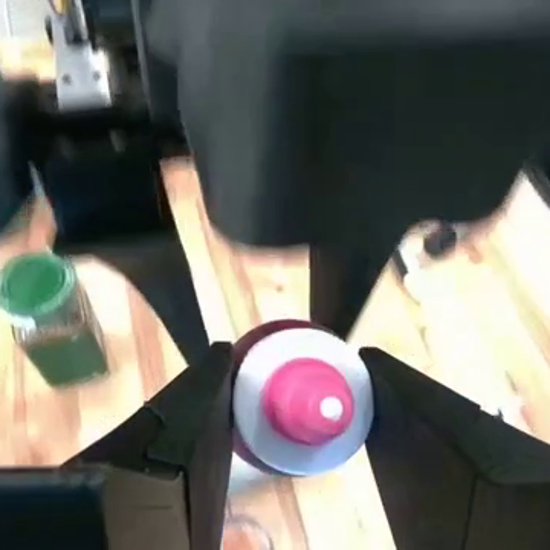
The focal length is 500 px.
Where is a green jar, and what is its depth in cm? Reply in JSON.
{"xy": [42, 300], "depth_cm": 27.2}
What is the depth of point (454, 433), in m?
0.067
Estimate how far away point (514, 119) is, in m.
0.063
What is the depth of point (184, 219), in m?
0.444
